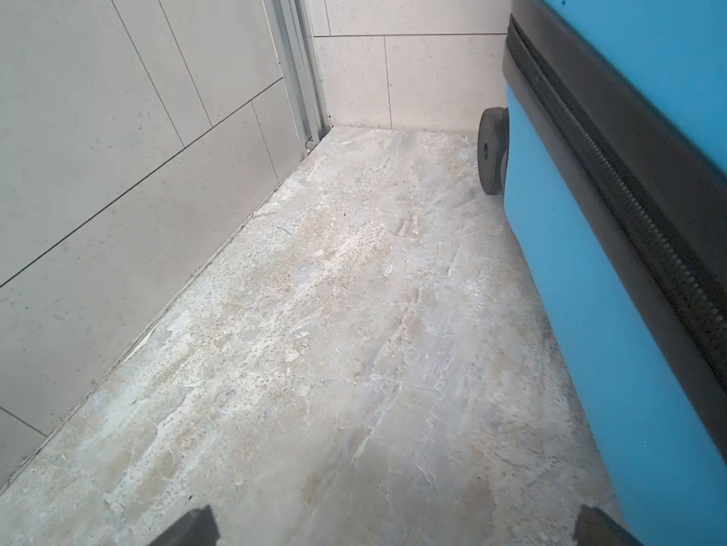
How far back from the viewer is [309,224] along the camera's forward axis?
1.073 feet

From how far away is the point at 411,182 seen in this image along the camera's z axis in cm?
34.4

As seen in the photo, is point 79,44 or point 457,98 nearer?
point 79,44

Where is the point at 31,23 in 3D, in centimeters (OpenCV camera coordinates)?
(-17.9, -12.7, 23.9)

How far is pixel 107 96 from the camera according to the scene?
0.279 m

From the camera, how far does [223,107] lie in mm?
364

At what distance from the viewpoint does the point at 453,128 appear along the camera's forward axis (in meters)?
0.429

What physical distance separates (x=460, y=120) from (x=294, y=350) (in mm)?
306

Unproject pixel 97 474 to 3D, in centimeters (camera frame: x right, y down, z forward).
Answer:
(-13.4, 9.6, 20.1)

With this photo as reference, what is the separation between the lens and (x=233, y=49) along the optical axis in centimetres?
36.6

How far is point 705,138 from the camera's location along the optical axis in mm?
74

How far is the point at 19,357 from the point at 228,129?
0.224 metres

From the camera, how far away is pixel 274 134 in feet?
1.368

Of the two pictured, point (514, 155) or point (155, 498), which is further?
point (514, 155)

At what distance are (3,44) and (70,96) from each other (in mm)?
34

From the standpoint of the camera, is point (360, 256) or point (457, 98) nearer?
point (360, 256)

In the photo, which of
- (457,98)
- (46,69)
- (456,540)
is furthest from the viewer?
(457,98)

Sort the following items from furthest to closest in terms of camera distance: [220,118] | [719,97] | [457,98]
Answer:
[457,98]
[220,118]
[719,97]

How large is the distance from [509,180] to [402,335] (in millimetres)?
107

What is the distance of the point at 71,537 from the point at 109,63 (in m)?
0.261

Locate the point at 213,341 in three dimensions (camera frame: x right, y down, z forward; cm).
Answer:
(-9.5, 4.2, 25.3)

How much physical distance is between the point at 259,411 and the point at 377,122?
0.354 metres

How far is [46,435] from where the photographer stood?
0.835 feet
